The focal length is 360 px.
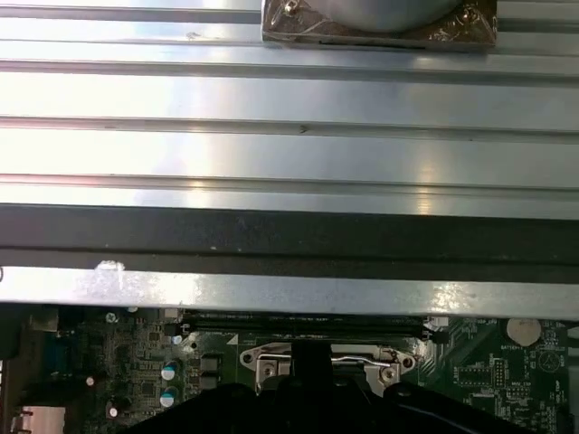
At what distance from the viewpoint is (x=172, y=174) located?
242 millimetres

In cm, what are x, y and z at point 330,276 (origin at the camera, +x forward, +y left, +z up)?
(6.6, -0.8, -1.0)

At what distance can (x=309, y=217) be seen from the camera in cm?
6.6

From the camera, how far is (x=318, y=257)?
0.066m

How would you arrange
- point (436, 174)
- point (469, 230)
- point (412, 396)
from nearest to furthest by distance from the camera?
point (469, 230) < point (412, 396) < point (436, 174)

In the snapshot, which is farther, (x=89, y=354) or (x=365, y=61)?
(x=365, y=61)

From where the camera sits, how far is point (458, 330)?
0.212 meters

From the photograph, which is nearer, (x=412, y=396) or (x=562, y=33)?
(x=412, y=396)

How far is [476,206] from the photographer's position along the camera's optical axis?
24.1cm

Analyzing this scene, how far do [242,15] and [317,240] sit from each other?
241 millimetres

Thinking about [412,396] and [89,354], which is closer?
[412,396]

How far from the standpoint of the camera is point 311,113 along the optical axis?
0.808 ft

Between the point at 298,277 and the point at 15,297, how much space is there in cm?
5.4

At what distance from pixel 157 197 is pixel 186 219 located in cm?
18.9

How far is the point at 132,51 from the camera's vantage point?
0.817 ft

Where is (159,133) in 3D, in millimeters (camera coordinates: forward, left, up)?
(246, 88, 60)

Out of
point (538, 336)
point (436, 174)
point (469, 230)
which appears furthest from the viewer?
point (436, 174)

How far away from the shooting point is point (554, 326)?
0.212 meters

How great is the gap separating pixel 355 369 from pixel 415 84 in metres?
0.191

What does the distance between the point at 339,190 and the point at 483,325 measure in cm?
12.1

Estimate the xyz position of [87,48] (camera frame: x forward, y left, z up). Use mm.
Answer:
(249, 140, 121)

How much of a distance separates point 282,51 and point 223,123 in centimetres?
6.5

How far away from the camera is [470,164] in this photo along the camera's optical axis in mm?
244
